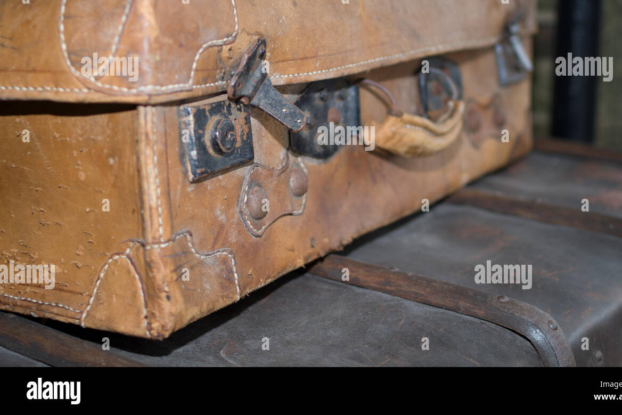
- the lock plate @ (214, 137) range from camera: 75 cm
- the metal clasp @ (262, 89) distance from viewpoint: 77 cm
- depth separation the point at (235, 251) to the leather handle @ (419, 132): 14 cm
- sensor-to-point at (236, 189) distance: 78 cm
- depth reading for the point at (182, 209): 74 cm
